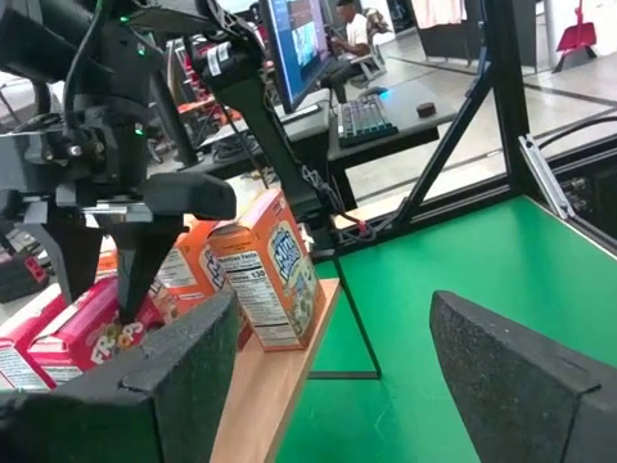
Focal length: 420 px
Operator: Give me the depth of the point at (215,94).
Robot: 21.8 in
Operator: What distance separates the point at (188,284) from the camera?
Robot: 13.8 in
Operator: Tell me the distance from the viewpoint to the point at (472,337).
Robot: 3.3 in
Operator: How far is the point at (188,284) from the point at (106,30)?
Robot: 7.9 in
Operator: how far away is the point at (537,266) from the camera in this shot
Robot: 22.1 in
